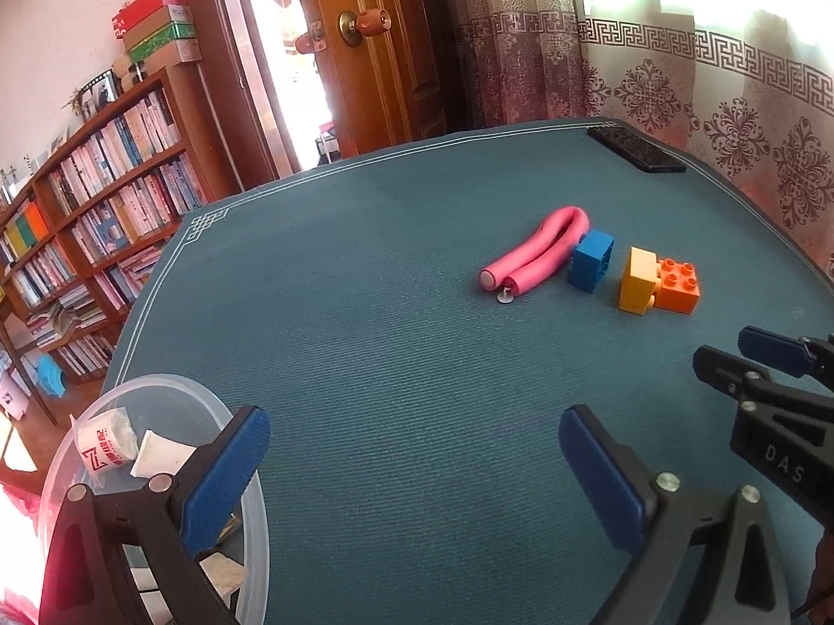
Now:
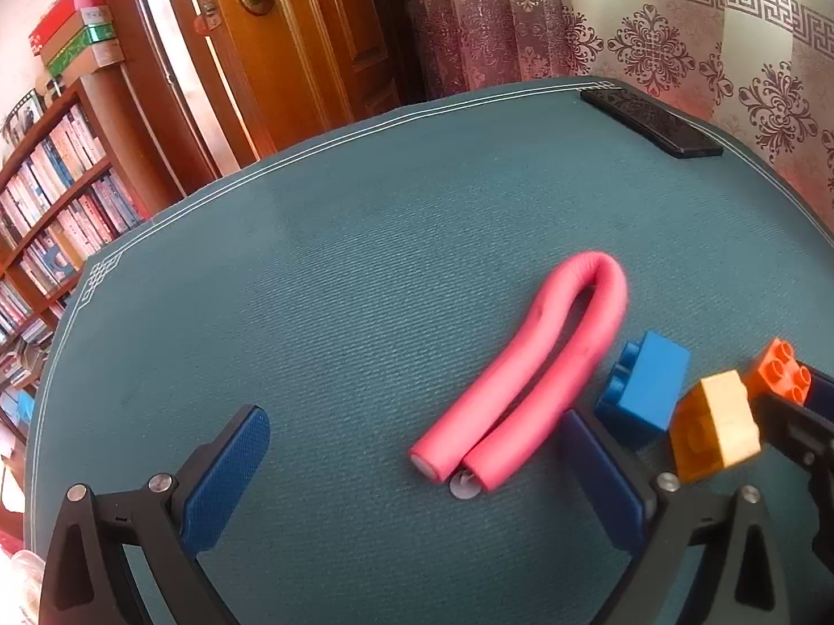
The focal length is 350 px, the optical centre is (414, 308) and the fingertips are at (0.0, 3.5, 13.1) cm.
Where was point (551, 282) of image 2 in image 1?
[548, 218]
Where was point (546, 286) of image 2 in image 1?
[546, 219]
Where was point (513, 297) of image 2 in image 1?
[529, 228]
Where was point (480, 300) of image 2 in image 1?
[512, 229]
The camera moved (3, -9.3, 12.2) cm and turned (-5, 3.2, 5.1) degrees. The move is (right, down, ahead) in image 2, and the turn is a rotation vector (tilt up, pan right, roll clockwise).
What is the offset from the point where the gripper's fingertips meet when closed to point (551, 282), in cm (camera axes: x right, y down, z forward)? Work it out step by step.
Match in image 1: (548, 218)
Lens distortion: too large to triangulate
Depth: about 13.7 cm
Right of the camera: about 5.7 cm
Down from the camera: about -1.1 cm
From the fingertips = (right, down, depth) - fingertips = (5.7, -1.1, 13.7) - (0.0, 3.5, 13.1) = (5.7, -4.6, 0.6) cm
Would closing now pinch that exact spot? no
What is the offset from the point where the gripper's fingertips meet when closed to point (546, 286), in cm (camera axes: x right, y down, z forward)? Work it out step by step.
Match in image 1: (546, 219)
Lens distortion: too large to triangulate
Depth: about 13.7 cm
Right of the camera: about 5.5 cm
Down from the camera: about -0.9 cm
From the fingertips = (right, down, depth) - fingertips = (5.5, -0.9, 13.7) - (0.0, 3.5, 13.1) = (5.5, -4.4, 0.6) cm
Would closing now pinch that exact spot? no
